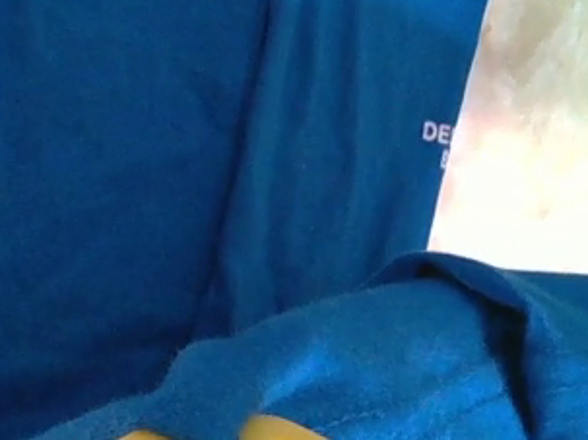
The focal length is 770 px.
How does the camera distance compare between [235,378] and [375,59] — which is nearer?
[235,378]

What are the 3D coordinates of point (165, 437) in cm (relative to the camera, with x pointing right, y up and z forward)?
(-1.4, -2.4, 8.4)

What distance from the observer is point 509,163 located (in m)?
0.38

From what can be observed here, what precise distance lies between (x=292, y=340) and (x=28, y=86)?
0.11m

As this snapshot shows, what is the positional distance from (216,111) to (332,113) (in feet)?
0.18

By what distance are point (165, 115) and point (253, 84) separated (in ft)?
0.12

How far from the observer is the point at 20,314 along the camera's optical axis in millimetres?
196

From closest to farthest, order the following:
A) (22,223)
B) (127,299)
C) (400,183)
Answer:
(22,223), (127,299), (400,183)

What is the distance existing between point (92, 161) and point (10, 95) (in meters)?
0.03

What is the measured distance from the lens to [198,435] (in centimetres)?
8.5

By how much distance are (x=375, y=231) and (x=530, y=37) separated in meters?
0.14

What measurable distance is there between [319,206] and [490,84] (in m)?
0.12

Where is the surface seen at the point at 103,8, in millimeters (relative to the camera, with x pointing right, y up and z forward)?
(-50, 56, 196)

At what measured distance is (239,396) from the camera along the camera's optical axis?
93mm

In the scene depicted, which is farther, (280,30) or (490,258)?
(490,258)

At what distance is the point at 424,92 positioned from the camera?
305 mm

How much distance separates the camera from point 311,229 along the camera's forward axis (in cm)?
27.5

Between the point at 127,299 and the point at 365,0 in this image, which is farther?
the point at 365,0

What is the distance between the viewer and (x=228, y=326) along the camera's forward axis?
24.5 centimetres

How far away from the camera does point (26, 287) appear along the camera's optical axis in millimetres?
196

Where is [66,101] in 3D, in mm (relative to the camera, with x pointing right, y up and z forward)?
(-59, 31, 193)

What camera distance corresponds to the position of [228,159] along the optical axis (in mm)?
238

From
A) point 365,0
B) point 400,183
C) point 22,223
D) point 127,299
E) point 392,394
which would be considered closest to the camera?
point 392,394
